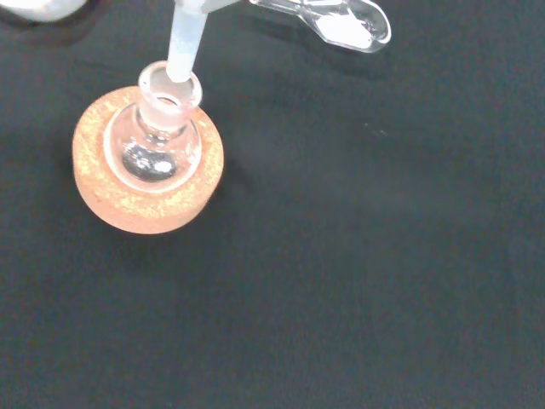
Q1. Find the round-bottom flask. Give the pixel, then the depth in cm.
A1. <154, 146>, 25.5 centimeters

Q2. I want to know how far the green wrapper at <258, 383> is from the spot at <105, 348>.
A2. Not in view

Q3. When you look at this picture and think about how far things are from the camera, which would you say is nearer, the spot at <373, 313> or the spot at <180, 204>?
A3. The spot at <180, 204>

